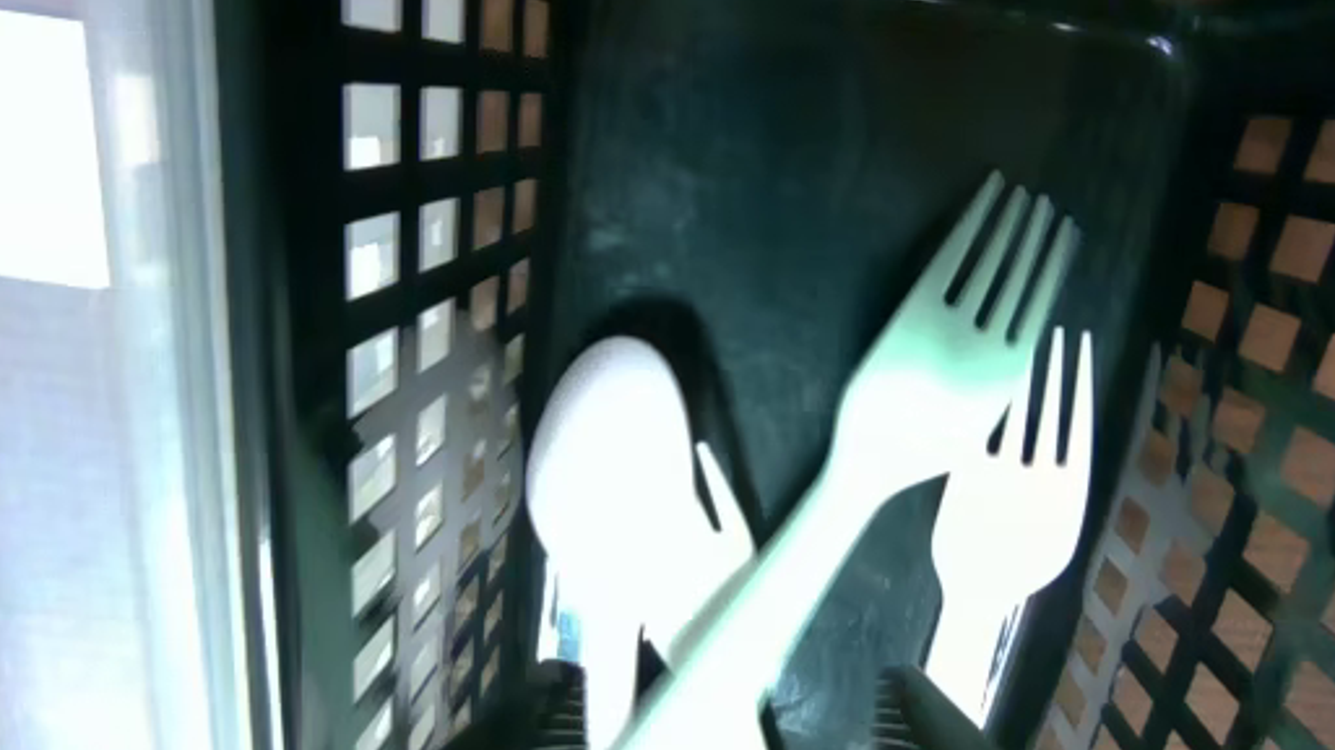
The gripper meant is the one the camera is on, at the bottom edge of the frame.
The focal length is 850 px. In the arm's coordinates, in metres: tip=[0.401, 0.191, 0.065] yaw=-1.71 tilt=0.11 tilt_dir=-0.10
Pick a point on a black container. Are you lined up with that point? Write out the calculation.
Black container: at (789, 95)
Going straight down, the gripper lands at: (729, 501)
Gap right in the image ≈ 0.010 m
Gap up in the image ≈ 0.070 m
Image right, in the arm's axes = (cos(yaw), sin(yaw)) = (cos(-1.71), sin(-1.71)) = (-0.139, -0.990)
Image up, in the arm's axes = (-sin(yaw), cos(yaw)) = (0.990, -0.139)
Move = gap right · image right + gap up · image up = 0.010 · (-0.139, -0.990) + 0.070 · (0.990, -0.139) = (0.068, -0.020) m
Target = tip + move = (0.401, 0.191) + (0.068, -0.020) = (0.469, 0.171) m
Distance to move = √(0.068² + (-0.020)²) = 0.071 m
Lined up (within 0.02 m)? 0.071 ≥ 0.02, so no
